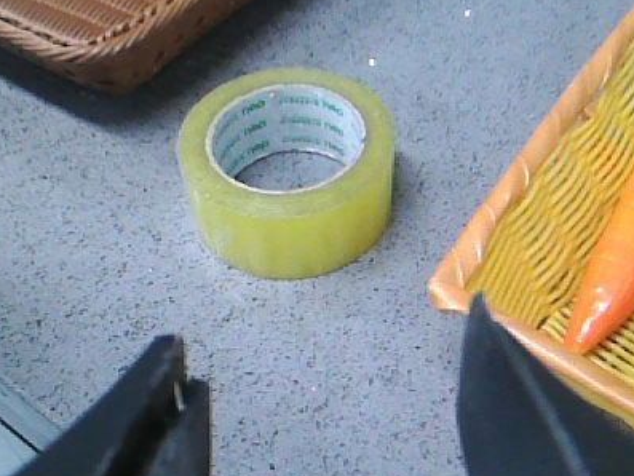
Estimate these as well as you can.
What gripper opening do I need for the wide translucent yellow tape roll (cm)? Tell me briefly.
Probably around 10.3 cm.
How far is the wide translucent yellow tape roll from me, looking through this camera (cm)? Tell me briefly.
Around 37.3 cm.
